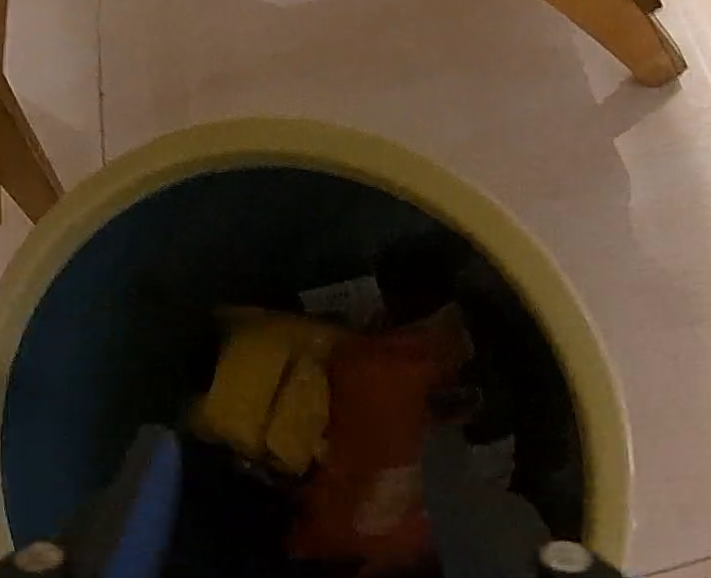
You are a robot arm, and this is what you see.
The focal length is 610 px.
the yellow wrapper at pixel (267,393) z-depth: 0.289 m
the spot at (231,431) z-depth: 0.288 m
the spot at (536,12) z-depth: 0.409 m
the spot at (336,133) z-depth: 0.176 m
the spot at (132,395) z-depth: 0.278 m
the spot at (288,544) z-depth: 0.298 m
